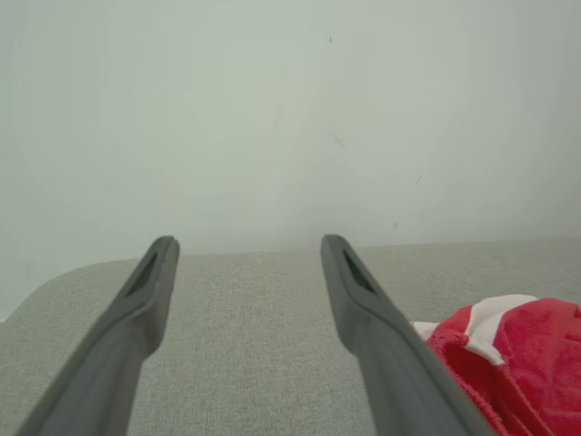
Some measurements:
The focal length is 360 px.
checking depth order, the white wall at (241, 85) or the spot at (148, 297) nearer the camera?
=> The spot at (148, 297)
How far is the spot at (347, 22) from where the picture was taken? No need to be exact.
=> 56 centimetres
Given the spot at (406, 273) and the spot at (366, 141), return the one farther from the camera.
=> The spot at (366, 141)
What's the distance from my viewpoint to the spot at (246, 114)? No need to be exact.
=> 59 centimetres
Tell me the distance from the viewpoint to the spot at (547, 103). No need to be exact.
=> 67 centimetres
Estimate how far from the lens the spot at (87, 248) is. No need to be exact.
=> 66 centimetres
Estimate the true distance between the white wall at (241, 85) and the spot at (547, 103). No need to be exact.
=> 54 centimetres
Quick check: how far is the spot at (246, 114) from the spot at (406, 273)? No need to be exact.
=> 36 centimetres
